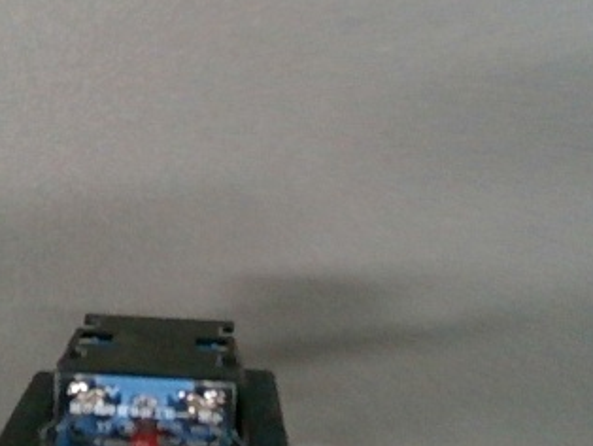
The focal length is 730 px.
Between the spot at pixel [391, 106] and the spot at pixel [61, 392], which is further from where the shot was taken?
The spot at pixel [391, 106]
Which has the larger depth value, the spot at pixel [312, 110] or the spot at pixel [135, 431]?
The spot at pixel [312, 110]
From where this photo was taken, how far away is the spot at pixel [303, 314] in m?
~0.212 metres
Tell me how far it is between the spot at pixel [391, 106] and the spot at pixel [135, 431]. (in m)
~0.108 metres
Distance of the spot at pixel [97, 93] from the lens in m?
~0.194 metres
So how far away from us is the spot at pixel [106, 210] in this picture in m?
~0.202 metres
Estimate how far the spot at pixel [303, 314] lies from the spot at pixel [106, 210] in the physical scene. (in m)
~0.063 metres
